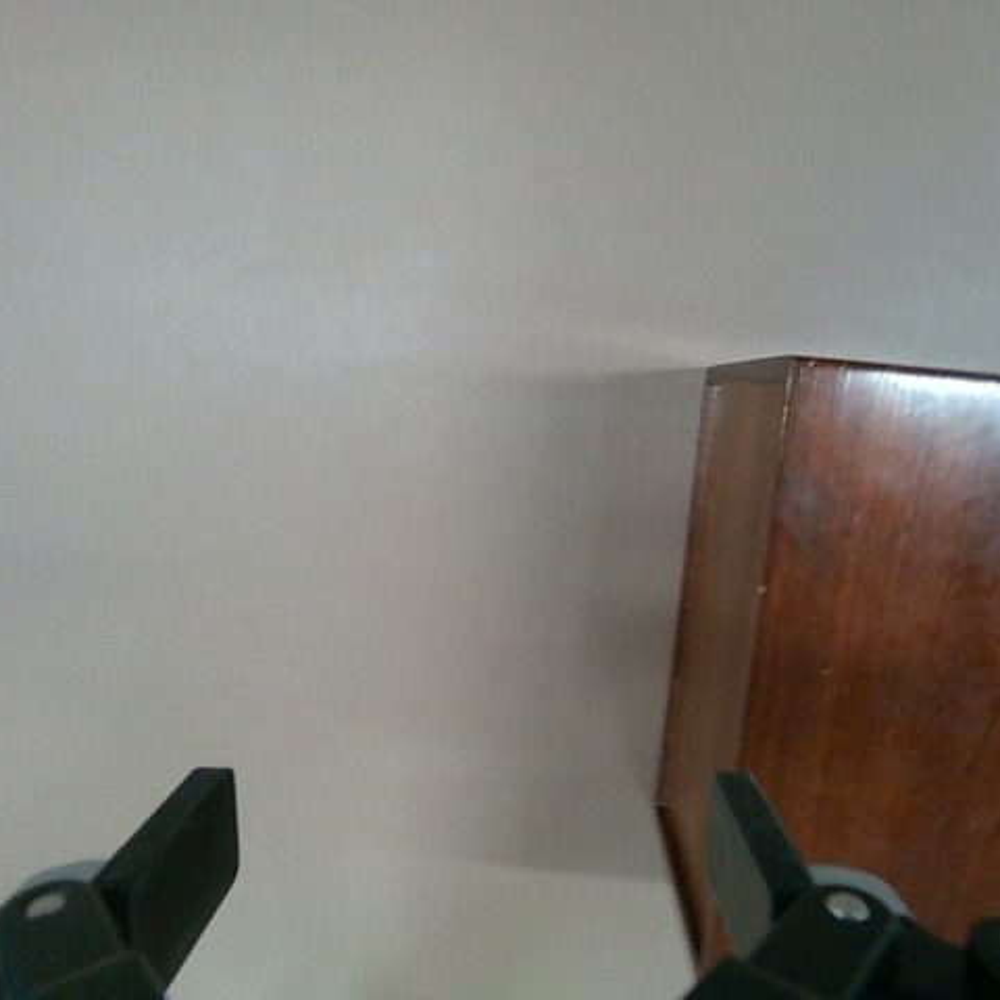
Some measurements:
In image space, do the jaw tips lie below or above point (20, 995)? above
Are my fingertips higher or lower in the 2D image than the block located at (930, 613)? lower
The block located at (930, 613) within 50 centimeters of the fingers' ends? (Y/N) Y
